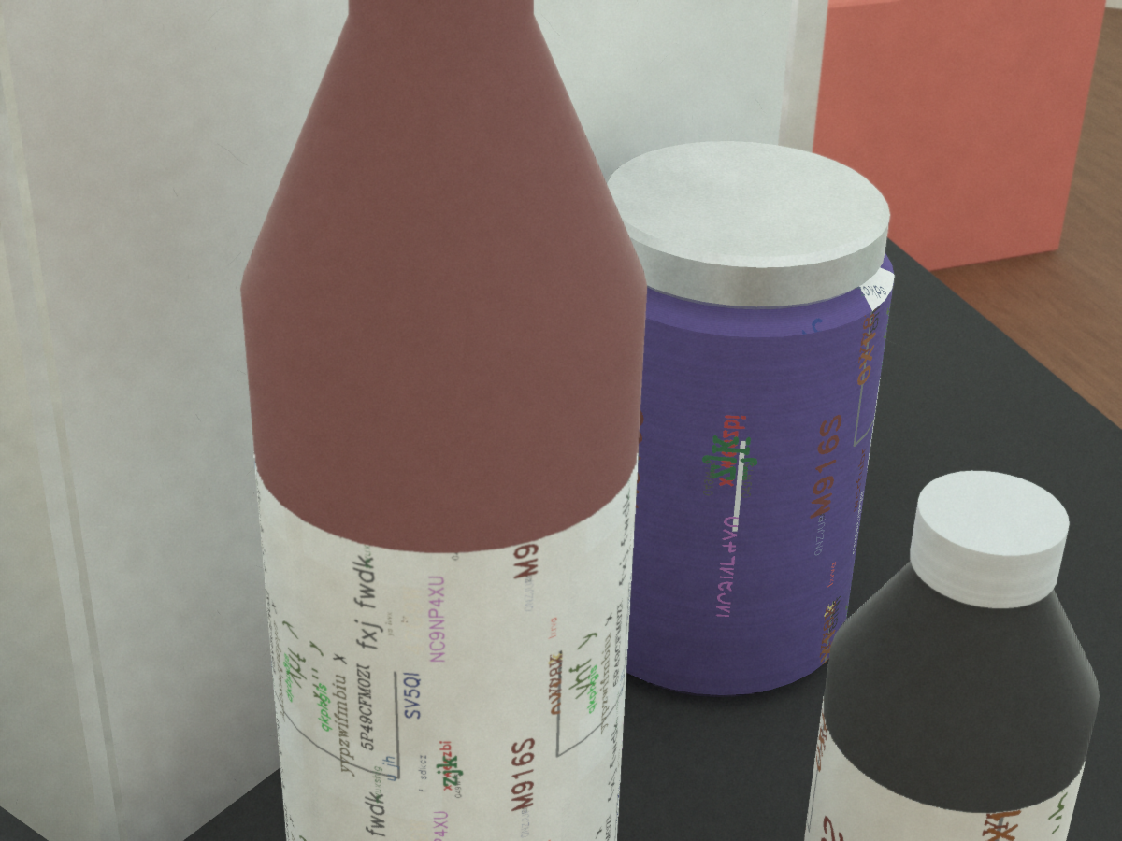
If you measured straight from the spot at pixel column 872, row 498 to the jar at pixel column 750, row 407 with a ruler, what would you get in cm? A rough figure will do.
16 centimetres.
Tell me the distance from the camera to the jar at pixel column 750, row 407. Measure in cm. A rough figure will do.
45 centimetres.
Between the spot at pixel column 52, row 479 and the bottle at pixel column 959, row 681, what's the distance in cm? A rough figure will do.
20 centimetres.
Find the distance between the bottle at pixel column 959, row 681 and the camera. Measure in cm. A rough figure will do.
35 centimetres.
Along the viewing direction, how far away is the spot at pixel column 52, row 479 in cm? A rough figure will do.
38 centimetres.
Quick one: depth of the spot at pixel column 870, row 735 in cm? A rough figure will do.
36 centimetres.
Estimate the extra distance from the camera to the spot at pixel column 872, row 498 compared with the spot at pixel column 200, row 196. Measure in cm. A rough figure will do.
22 centimetres.
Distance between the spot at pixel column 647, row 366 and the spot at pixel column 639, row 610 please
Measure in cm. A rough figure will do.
8 centimetres.
